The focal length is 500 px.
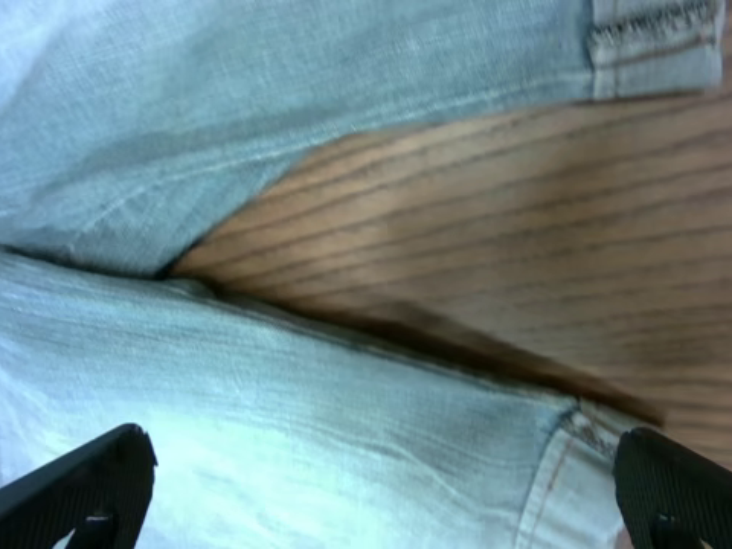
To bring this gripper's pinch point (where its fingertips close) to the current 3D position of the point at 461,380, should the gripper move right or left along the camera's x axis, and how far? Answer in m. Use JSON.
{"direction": "right", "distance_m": 0.035}

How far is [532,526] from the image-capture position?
20.6cm

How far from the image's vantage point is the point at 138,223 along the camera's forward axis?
0.230 metres

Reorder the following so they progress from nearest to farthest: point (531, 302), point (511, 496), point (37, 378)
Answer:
point (531, 302) < point (511, 496) < point (37, 378)

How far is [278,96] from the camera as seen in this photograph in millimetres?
192

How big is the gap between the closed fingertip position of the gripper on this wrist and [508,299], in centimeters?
10.8

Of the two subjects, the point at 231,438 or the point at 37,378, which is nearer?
the point at 231,438

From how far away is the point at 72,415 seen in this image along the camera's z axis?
27.3 centimetres

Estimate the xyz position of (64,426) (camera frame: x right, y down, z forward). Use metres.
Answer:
(-0.167, 0.084, 0.279)

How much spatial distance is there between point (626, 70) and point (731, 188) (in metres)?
0.051

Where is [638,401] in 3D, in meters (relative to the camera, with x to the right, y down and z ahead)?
(0.102, 0.048, 0.181)

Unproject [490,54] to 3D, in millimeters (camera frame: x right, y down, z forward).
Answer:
(42, -75, 165)

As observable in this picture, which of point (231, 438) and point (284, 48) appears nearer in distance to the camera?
point (284, 48)

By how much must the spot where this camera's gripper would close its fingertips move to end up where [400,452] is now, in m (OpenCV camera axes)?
(0.012, 0.043, 0.121)

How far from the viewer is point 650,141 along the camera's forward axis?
0.157 meters

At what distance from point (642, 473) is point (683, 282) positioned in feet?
0.349

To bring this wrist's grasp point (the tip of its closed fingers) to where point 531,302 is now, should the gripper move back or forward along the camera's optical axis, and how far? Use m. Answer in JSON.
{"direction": "forward", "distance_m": 0.089}

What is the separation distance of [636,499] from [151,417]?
234 mm

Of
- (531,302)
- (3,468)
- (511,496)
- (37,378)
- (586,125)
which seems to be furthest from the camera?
(3,468)

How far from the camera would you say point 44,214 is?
0.245m

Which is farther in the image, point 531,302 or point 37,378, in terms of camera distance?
point 37,378

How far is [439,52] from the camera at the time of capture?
0.170 metres

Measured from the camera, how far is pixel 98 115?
218 millimetres

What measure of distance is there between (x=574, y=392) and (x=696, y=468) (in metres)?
0.122

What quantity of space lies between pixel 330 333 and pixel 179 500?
0.146m

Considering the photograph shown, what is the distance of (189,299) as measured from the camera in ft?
0.726

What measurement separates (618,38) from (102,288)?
0.772ft
